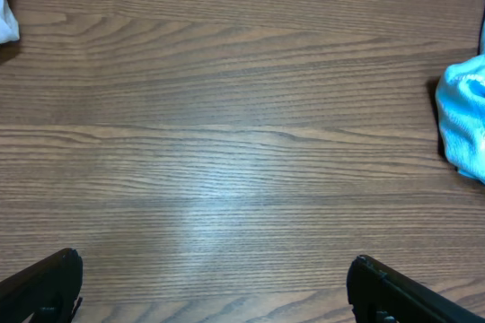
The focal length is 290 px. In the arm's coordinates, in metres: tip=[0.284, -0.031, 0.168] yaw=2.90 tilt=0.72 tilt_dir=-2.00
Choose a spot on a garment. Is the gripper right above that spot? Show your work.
Garment: pixel (471, 86)
Where the gripper would land: (184, 246)
Error right in the picture ≈ 0.295 m
Error up in the picture ≈ 0.164 m
Picture right, in the arm's axes = (cos(yaw), sin(yaw)) = (cos(2.90), sin(2.90)) = (-0.971, 0.239)
Picture up, in the arm's axes = (-sin(yaw), cos(yaw)) = (-0.239, -0.971)
Move = error right × picture right + error up × picture up = 0.295 × (-0.971, 0.239) + 0.164 × (-0.239, -0.971) = (-0.326, -0.089) m
Goal = tip + move = (0.284, -0.031) + (-0.326, -0.089) = (-0.042, -0.120) m
Distance to move = √((-0.326)² + (-0.089)²) = 0.338 m
Lined up (within 0.02 m)? 0.338 ≥ 0.02, so no
